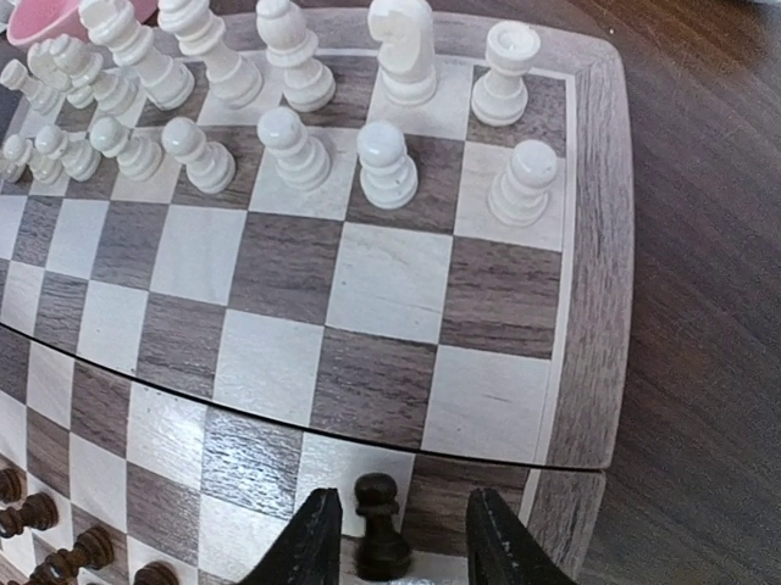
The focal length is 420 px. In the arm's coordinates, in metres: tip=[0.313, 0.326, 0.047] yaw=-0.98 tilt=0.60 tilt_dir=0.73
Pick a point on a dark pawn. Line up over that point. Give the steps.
Dark pawn: at (383, 557)
Going straight down, the gripper lands at: (406, 499)
Gap right in the image: about -0.005 m
Gap up in the image: about -0.017 m
Image right, in the arm's axes = (cos(yaw), sin(yaw)) = (cos(-0.98), sin(-0.98)) = (0.557, -0.830)
Image up, in the arm's axes = (-sin(yaw), cos(yaw)) = (0.830, 0.557)
Move = gap right * image right + gap up * image up = -0.005 * (0.557, -0.830) + (-0.017) * (0.830, 0.557) = (-0.017, -0.005) m
Goal = tip + move = (0.313, 0.326) + (-0.017, -0.005) = (0.296, 0.321) m
Length of the move = sqrt((-0.017)^2 + (-0.005)^2) = 0.018 m
Lined up before the move (within 0.02 m)? 0.018 < 0.02, so yes
